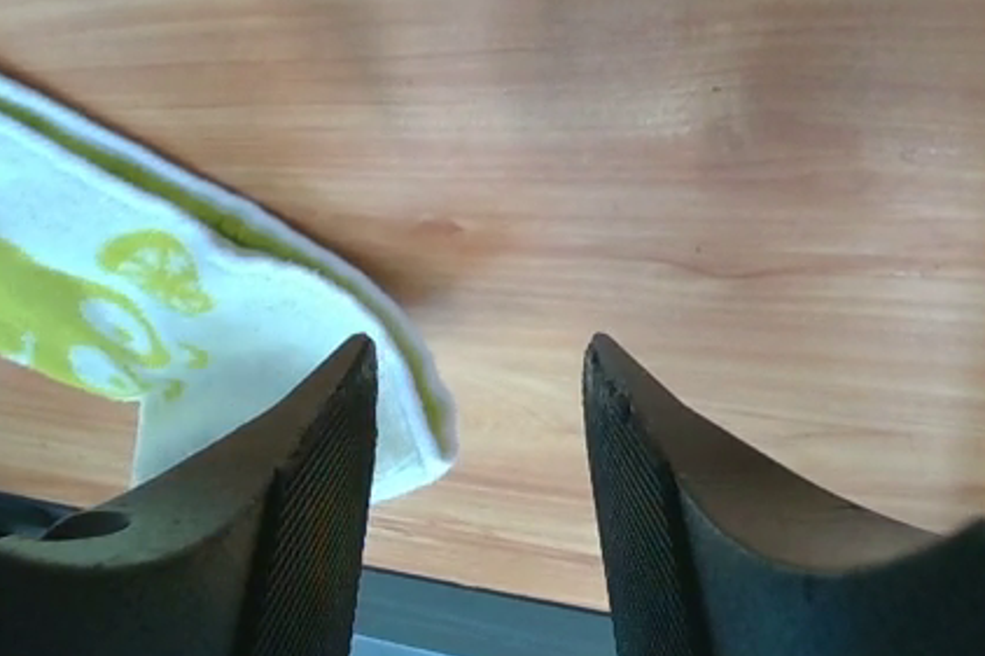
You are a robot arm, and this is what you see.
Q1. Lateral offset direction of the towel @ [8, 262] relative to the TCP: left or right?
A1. left

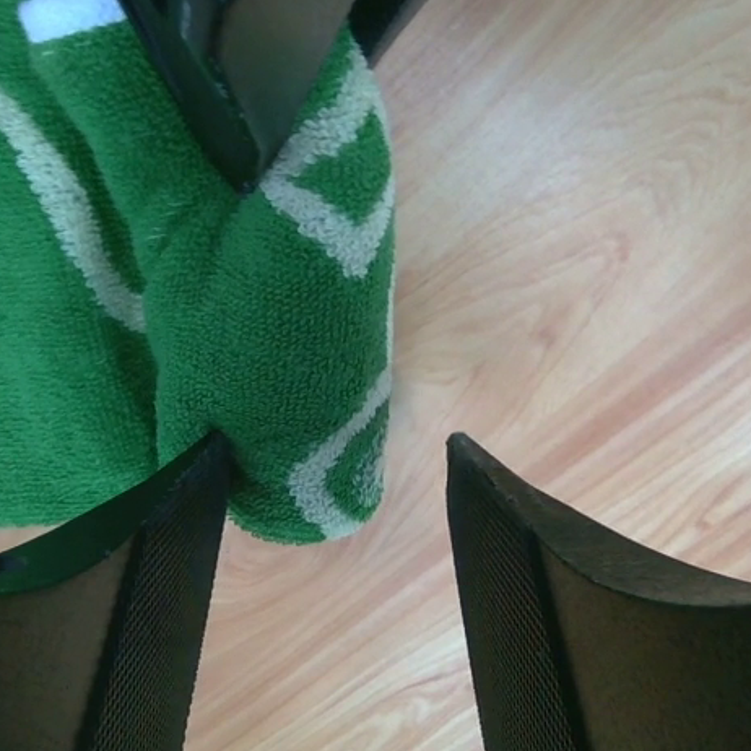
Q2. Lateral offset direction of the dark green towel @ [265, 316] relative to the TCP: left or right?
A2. left

